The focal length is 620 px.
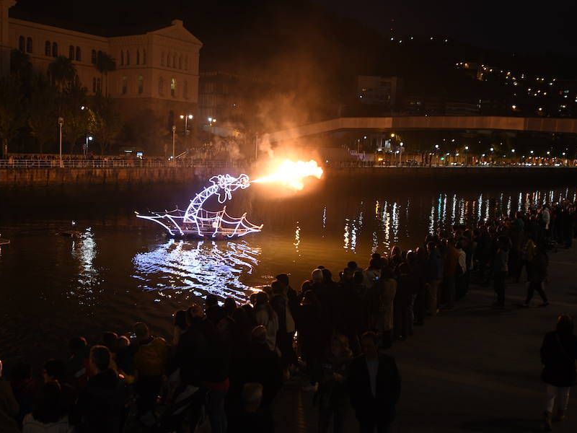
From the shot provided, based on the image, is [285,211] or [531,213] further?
[285,211]

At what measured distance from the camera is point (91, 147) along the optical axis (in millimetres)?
78948

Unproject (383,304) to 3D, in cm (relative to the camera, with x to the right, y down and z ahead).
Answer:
(161, 150, 1056)

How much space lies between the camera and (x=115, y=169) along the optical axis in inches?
2252

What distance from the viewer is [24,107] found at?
65514 mm

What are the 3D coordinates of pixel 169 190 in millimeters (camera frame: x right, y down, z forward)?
(-11896, -2639, 61713)

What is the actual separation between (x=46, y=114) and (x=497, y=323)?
62.7m

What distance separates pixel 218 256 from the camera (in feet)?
99.2

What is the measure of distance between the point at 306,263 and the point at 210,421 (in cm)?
2165

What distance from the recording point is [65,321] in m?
18.4

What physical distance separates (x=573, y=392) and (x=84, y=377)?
22.4ft

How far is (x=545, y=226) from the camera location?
23148 millimetres

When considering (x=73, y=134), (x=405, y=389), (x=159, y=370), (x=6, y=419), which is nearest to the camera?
(x=6, y=419)

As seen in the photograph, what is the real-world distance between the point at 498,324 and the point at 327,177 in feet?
222

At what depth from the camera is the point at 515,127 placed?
2446 inches

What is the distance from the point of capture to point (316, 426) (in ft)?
25.9

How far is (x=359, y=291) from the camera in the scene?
1008 cm

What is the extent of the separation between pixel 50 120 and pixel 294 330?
62794 millimetres

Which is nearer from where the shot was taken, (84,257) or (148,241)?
(84,257)

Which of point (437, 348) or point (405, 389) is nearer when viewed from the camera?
point (405, 389)

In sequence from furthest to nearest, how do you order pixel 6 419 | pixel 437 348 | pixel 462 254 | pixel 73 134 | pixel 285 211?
1. pixel 73 134
2. pixel 285 211
3. pixel 462 254
4. pixel 437 348
5. pixel 6 419

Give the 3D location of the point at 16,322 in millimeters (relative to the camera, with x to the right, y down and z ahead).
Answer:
(-8049, 3145, 18109)

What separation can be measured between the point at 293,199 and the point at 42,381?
190ft
